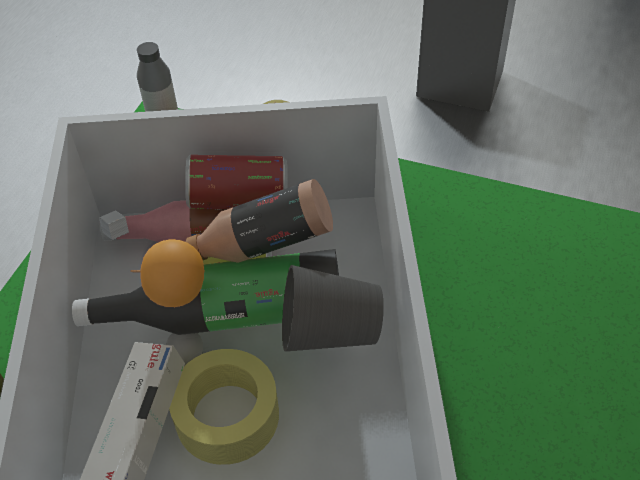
How far is the can @ (232,179) from me, looking through this camera?
Answer:
0.97 m
What's the depth of the block @ (114,225) in this frame?
Answer:
1.01 m
Find the difference in distance from the camera, pixel (346,256) versus the bottle @ (266,224).
Answer:
0.19 m
Now find how far pixel (545,312) is from the bottle @ (266,224).
Answer:
0.37 m
What depth would a depth sensor at the camera report for pixel (210,118)?
Answer:
0.99 m
